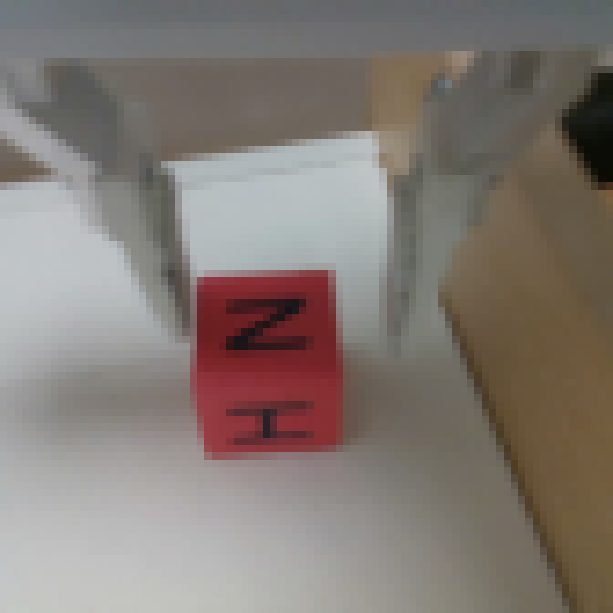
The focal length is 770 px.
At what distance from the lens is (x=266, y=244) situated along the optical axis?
251 millimetres

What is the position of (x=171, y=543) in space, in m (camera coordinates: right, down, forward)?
(-0.035, 0.058, 0.190)

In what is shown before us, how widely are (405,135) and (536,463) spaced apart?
0.348ft

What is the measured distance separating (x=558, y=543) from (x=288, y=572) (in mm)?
64

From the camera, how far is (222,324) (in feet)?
0.606

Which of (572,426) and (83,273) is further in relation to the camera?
(83,273)

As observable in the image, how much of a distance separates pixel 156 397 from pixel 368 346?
2.48 inches

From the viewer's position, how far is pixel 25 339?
228mm

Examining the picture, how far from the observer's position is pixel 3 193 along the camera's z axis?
25.6 cm

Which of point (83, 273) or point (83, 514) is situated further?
point (83, 273)

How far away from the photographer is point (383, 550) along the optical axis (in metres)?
0.190

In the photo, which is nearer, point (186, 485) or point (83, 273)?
point (186, 485)

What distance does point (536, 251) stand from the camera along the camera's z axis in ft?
0.514

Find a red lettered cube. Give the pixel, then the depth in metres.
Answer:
(273, 368), 0.179 metres

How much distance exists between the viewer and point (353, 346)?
0.748 ft

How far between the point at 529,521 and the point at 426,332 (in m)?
0.062

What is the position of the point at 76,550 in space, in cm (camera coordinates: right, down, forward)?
(-5.8, 6.0, 18.9)

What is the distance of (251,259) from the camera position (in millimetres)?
247
